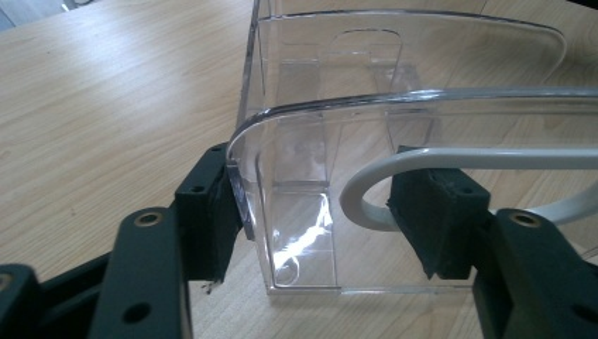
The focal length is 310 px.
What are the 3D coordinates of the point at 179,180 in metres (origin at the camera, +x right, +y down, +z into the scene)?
(-0.089, 0.008, 0.228)

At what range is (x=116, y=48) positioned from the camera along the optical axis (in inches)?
12.96

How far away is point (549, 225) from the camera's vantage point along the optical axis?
0.227 ft

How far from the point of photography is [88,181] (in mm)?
225

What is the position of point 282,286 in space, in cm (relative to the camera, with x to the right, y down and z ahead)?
(-1.0, 6.9, 18.3)

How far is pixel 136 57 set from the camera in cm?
32.1

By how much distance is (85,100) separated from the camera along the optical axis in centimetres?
27.8

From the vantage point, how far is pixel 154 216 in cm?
7.5

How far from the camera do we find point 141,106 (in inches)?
10.82

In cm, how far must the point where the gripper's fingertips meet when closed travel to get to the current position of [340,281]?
10.1

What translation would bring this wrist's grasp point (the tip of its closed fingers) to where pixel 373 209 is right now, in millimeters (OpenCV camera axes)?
(16, 12, -5)

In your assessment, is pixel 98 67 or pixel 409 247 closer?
pixel 409 247

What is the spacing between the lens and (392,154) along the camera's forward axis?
0.09 metres

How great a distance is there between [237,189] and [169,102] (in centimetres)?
22.3

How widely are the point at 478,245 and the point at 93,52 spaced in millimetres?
389

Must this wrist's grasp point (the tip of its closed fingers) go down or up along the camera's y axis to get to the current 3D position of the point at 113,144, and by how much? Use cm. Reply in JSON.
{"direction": "up", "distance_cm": 2.2}

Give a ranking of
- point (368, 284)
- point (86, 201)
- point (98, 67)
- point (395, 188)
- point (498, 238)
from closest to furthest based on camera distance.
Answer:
point (498, 238)
point (395, 188)
point (368, 284)
point (86, 201)
point (98, 67)

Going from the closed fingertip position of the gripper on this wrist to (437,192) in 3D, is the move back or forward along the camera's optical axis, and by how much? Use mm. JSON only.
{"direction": "back", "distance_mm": 31}

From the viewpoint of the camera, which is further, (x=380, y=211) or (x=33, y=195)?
(x=33, y=195)

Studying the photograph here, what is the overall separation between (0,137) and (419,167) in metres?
0.32

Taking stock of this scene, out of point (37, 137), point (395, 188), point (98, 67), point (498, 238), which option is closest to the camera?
point (498, 238)

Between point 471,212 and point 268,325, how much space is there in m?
0.14

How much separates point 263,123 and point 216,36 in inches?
12.30

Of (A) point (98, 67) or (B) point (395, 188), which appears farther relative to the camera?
(A) point (98, 67)

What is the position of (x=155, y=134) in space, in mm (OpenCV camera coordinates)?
(-120, -29, 255)

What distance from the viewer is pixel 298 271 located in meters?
0.19

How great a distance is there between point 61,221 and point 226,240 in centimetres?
18.4
